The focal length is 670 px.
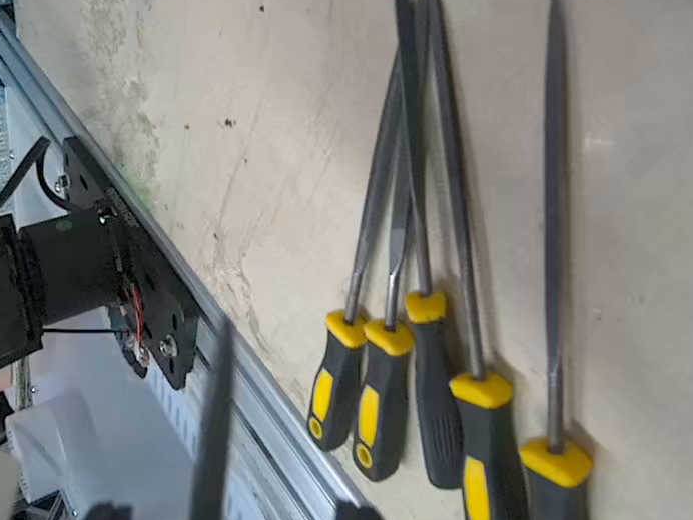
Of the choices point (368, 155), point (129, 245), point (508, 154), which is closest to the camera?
point (508, 154)

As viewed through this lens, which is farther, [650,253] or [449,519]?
[449,519]

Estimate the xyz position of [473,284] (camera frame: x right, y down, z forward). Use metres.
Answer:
(0.036, 0.005, 0.218)

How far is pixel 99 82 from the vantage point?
1.405 ft

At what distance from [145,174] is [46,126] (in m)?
0.204

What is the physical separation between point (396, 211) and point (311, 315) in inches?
3.26

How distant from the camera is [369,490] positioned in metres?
0.305

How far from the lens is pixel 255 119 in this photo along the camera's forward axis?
0.954 feet

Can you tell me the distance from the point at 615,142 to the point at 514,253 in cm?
4.5

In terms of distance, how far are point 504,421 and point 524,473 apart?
0.017 meters

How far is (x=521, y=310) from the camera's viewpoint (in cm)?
21.1

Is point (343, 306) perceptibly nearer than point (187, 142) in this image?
Yes

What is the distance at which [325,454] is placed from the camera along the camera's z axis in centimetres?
32.4

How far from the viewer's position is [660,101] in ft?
0.530

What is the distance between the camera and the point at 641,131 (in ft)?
0.548

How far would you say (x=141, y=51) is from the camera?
1.192 feet

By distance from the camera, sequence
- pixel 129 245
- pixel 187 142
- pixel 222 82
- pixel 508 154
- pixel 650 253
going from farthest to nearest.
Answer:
pixel 129 245 → pixel 187 142 → pixel 222 82 → pixel 508 154 → pixel 650 253

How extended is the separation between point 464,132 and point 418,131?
1.6 cm

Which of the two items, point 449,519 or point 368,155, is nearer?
point 368,155

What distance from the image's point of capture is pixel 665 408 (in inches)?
7.32

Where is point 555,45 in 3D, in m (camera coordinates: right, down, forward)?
(0.050, -0.051, 0.175)

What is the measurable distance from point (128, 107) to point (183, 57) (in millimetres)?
89

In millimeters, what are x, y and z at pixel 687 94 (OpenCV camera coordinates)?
(71, -34, 157)
